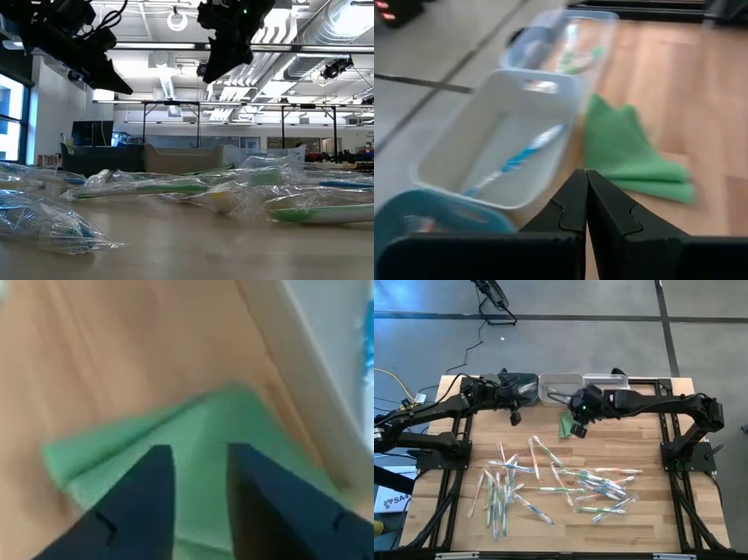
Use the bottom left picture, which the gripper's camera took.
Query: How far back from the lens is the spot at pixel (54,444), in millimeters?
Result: Its depth is about 279 millimeters.
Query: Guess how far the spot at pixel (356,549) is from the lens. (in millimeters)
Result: I'd say 65 millimeters.
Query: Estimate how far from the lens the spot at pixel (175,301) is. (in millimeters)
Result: Its depth is about 325 millimeters.
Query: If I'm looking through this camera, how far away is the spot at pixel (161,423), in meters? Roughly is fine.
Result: Looks like 0.30 meters.
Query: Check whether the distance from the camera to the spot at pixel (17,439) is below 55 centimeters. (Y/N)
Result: Y.
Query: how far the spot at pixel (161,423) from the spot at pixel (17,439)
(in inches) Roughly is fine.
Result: Straight line: 3 inches.
